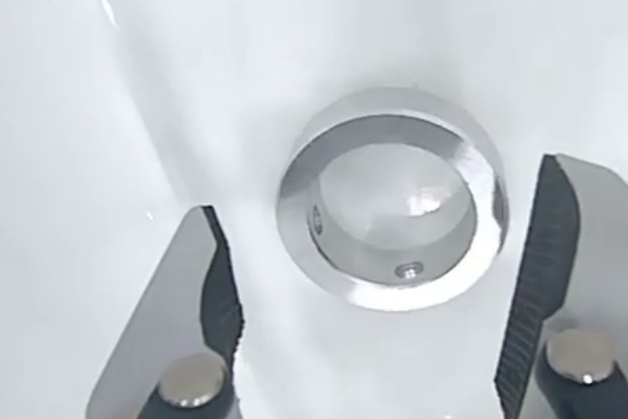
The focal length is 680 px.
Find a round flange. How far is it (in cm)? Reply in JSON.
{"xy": [390, 197], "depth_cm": 15.7}
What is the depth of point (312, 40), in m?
0.138
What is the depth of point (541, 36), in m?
0.135
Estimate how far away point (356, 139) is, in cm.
14.0
